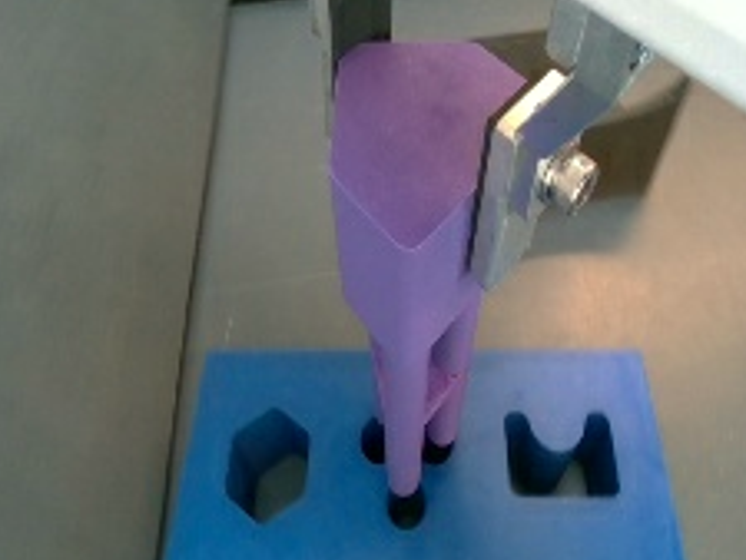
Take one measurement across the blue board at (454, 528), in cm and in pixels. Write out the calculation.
Actual span ≈ 22.9 cm
Opposite edges: (174, 528), (678, 528)
Span in pixels = 678 - 174 = 504 px
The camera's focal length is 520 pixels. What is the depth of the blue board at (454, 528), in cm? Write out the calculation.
Depth = focal length × actual span / span in pixels = 520 × 22.9 / 504 = 23.6 cm
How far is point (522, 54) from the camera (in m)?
0.402
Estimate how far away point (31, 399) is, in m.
0.257
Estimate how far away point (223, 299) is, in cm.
35.4
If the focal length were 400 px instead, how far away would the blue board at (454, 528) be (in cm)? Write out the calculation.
Depth = focal length × actual span / span in pixels = 400 × 22.9 / 504 = 18.2 cm
